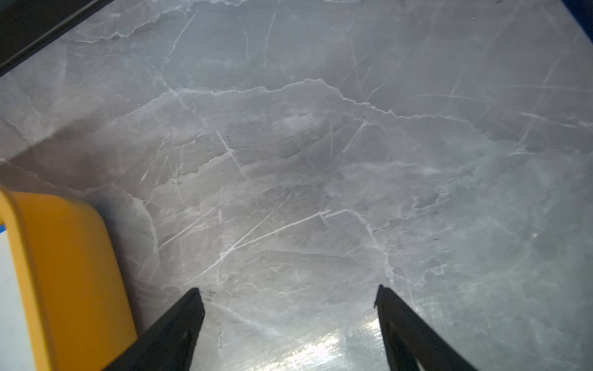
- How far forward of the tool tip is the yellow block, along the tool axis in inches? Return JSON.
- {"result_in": 1.4}
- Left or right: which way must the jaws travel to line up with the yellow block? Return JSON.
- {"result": "left"}
